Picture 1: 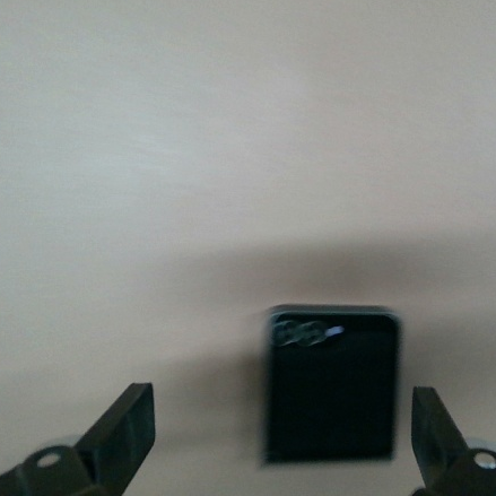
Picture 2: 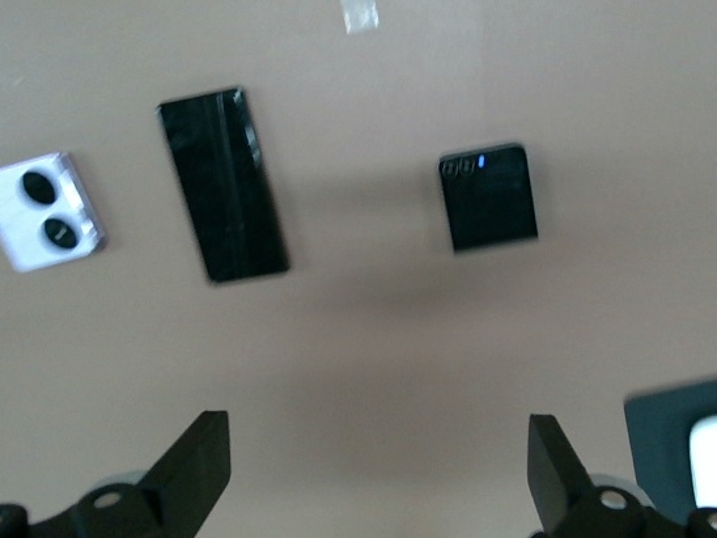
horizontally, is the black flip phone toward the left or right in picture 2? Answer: right
